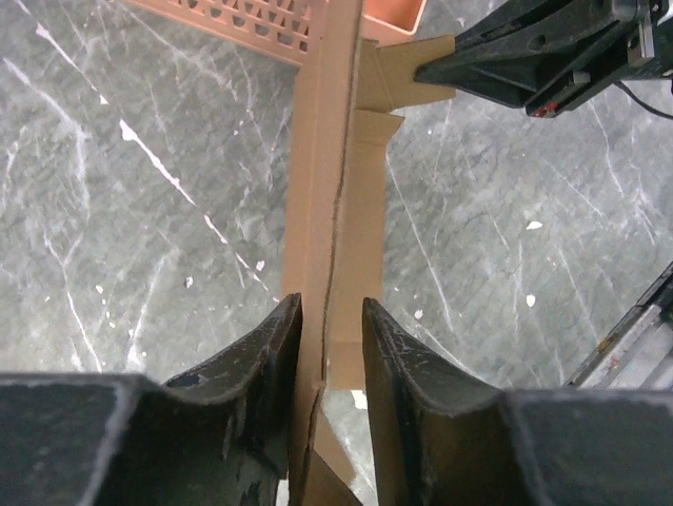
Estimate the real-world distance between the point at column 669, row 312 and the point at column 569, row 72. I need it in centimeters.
28 centimeters
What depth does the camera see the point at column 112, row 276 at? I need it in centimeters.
33 centimeters
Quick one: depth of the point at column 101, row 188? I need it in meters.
0.34 meters
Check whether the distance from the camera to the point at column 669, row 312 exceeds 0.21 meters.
yes
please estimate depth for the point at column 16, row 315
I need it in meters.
0.32 meters
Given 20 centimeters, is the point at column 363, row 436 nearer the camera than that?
no
